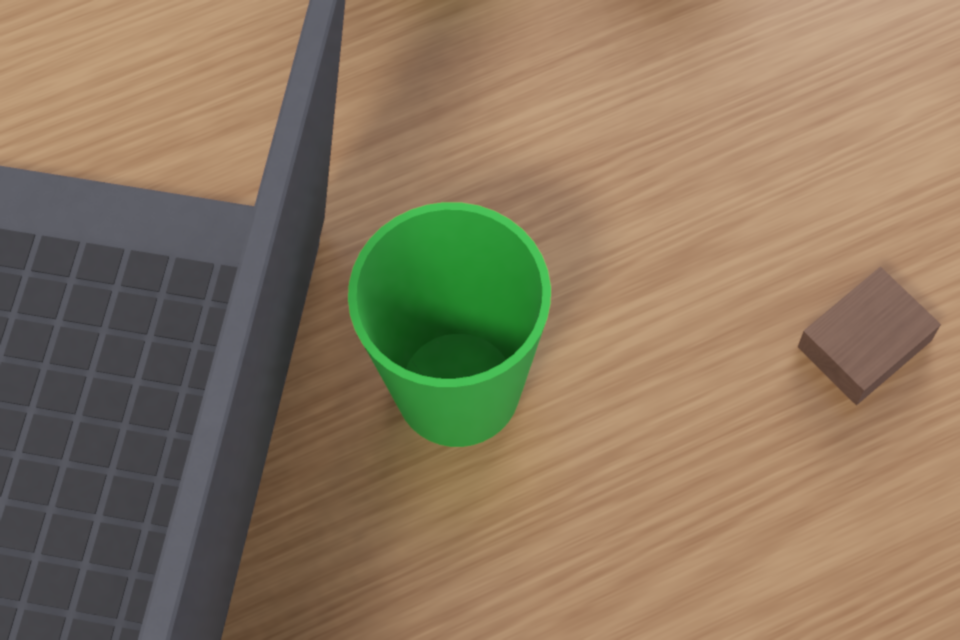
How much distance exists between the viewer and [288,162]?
0.51m

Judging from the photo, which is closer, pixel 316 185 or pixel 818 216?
pixel 316 185

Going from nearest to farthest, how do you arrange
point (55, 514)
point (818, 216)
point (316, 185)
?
1. point (316, 185)
2. point (55, 514)
3. point (818, 216)

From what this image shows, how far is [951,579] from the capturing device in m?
0.66

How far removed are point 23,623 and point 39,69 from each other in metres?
0.25

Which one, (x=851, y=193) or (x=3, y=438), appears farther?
(x=851, y=193)

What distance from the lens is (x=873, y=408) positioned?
68.9 cm

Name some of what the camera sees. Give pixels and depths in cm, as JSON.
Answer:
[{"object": "block", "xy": [868, 335], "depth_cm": 68.3}]

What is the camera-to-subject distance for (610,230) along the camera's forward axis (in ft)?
2.37

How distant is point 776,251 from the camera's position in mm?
717

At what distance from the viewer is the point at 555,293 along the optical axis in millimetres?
712

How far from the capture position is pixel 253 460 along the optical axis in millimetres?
615

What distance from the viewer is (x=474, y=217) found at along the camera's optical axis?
0.63 metres

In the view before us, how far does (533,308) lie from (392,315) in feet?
0.20

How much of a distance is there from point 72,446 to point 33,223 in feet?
0.33

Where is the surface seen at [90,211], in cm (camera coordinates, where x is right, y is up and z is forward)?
(-16.1, 4.5, 71.8)

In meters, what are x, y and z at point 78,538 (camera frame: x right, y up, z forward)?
(-0.153, -0.083, 0.661)

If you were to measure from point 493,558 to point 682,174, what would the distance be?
185mm
